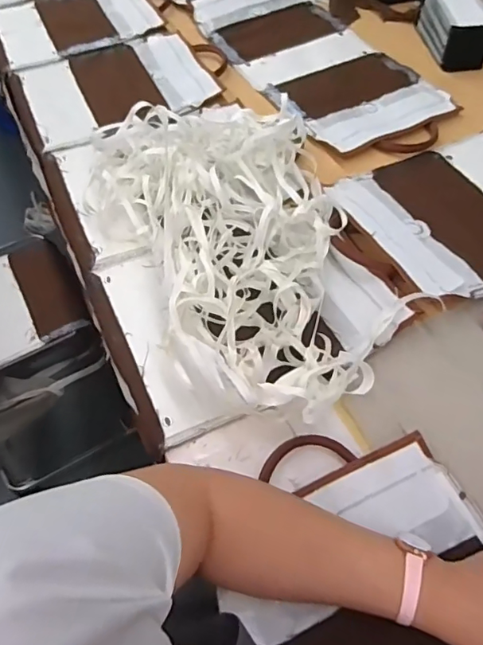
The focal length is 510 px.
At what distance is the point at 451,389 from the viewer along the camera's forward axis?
54.9 centimetres

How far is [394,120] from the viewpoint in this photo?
78.4 cm

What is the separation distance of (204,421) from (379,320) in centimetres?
22.2

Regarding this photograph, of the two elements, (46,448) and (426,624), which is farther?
(46,448)

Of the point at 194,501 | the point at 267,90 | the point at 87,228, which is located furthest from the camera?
the point at 267,90

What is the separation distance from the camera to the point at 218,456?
499 millimetres

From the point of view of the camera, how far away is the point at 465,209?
70.6 centimetres

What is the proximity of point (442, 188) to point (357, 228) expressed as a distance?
176 millimetres

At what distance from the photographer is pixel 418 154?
0.75m

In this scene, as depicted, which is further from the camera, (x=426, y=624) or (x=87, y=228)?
(x=87, y=228)

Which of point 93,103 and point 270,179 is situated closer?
point 270,179

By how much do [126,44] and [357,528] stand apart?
2.935 ft

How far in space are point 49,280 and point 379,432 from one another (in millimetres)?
712

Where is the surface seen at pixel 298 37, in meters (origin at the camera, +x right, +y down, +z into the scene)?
(0.107, -0.542, 0.945)

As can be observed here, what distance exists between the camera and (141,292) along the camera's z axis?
1.936 feet

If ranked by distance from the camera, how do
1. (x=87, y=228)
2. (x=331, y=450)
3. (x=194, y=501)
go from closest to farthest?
(x=194, y=501), (x=331, y=450), (x=87, y=228)

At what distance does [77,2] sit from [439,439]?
1062mm

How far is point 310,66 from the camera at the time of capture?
2.897 feet

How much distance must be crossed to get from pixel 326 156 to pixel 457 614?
1.920 ft

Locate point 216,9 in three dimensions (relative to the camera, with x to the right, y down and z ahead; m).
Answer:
(-0.051, -0.617, 0.967)

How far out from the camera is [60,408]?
1253mm

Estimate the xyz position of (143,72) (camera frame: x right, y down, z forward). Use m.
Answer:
(-0.171, -0.435, 0.849)

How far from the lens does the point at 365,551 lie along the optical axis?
41.7cm
